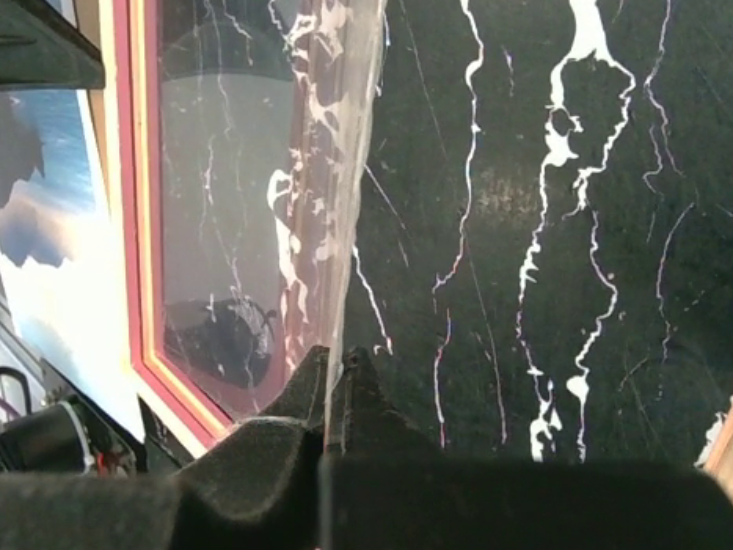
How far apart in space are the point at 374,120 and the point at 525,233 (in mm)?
70

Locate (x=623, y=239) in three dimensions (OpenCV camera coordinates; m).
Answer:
(0.067, -0.009, 0.177)

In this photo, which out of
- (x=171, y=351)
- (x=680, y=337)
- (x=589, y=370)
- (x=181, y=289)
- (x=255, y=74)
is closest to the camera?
(x=680, y=337)

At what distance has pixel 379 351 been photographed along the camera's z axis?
263mm

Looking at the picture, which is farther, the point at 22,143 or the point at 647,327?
the point at 22,143

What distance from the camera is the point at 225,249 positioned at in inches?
13.09

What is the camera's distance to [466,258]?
219mm

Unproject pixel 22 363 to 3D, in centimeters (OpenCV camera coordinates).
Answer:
(-35.3, 9.1, 69.7)

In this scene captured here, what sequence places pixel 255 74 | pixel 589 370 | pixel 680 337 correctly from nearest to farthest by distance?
pixel 680 337
pixel 589 370
pixel 255 74

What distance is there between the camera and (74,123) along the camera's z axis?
1.406 ft

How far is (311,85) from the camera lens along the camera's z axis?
255 mm

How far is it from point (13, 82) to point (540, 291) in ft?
0.90

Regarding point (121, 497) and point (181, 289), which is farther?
point (181, 289)

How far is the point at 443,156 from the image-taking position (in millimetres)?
217

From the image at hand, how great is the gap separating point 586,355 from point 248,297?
0.587 feet

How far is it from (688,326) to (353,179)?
0.416 ft

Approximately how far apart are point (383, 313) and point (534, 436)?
72mm

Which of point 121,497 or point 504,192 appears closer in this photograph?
point 121,497

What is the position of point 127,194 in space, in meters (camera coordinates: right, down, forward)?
(-0.127, -0.043, 0.364)

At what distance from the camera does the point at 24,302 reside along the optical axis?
62.8 centimetres

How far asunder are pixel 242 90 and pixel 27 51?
11.3 cm

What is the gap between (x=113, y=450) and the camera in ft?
1.75

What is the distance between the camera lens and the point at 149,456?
1.588ft
